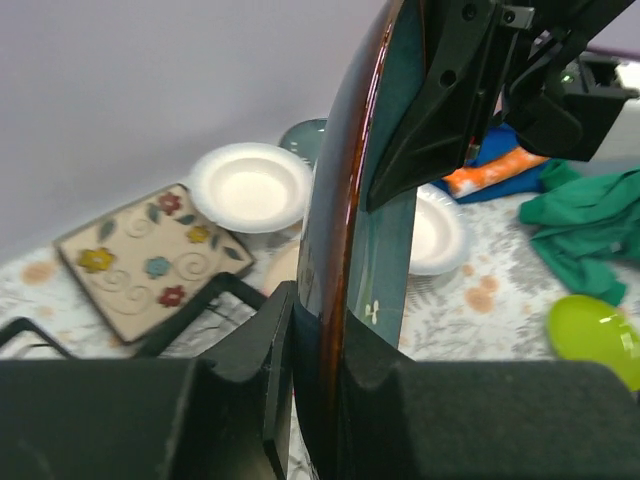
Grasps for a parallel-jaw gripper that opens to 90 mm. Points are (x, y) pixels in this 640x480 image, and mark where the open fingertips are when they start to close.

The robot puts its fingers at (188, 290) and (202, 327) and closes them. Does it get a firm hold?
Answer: Yes

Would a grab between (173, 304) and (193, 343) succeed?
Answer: Yes

